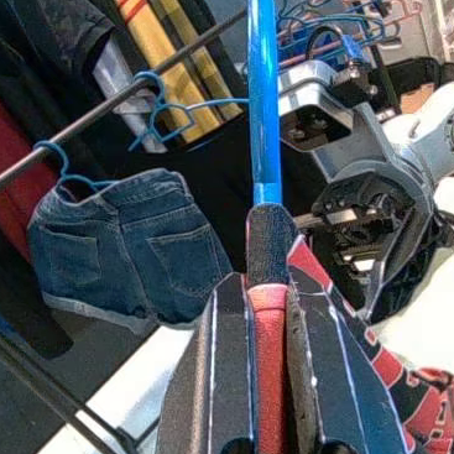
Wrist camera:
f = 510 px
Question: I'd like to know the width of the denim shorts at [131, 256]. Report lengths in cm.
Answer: 32.5 cm

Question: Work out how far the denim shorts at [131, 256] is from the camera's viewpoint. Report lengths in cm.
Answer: 86.1 cm

